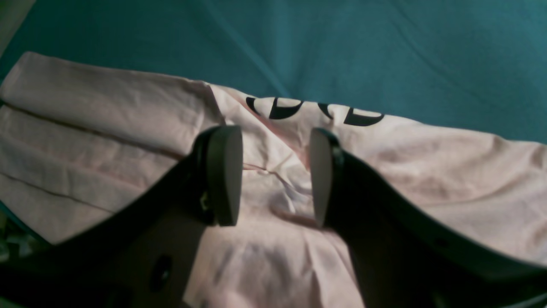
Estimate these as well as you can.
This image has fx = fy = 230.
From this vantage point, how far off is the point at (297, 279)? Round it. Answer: 7 in
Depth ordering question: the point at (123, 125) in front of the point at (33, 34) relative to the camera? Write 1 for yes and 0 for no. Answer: 1
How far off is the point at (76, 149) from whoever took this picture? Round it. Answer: 10 in
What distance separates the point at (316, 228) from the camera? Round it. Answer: 7 in
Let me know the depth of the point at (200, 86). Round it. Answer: 8 in
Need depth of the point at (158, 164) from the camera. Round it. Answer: 9 in
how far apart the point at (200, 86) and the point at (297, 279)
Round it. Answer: 7 in
